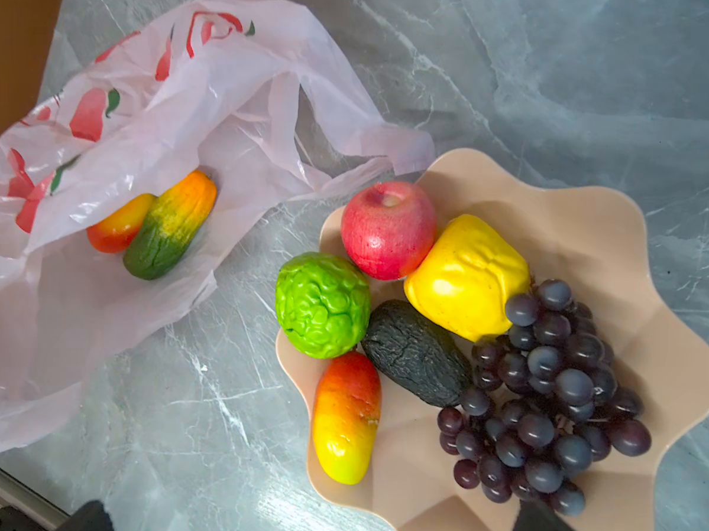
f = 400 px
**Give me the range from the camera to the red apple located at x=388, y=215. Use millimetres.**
244 mm

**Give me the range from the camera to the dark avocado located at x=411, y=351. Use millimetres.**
274 mm

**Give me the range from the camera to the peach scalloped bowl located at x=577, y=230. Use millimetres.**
248 mm

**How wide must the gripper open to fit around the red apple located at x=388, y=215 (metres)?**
0.059 m

